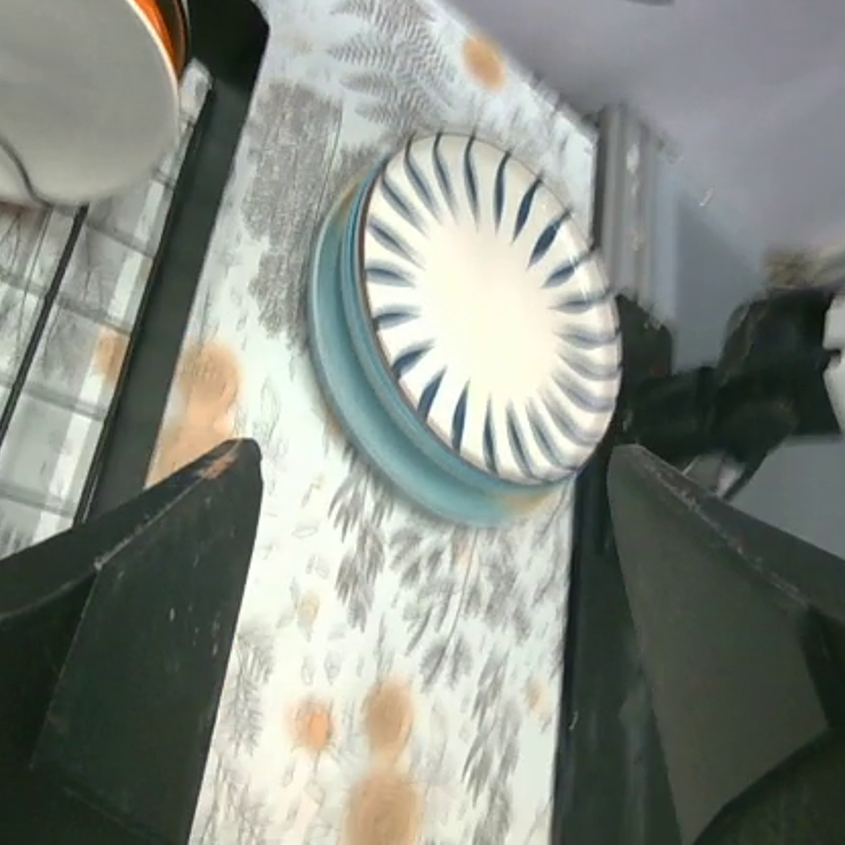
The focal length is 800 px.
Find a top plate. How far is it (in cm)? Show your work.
Position in the image: (489, 306)
Edge pixels: (433, 136), (547, 480)
Size in the image = sqrt((547 - 433)^2 + (480 - 136)^2) = 362 px
True size ≈ 19.9 cm
Depth = focal length * true size / size in the image = 800 * 19.9 / 362 = 44.0 cm
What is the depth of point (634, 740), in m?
0.470
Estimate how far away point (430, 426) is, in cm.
37.9
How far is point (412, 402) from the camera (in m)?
0.376
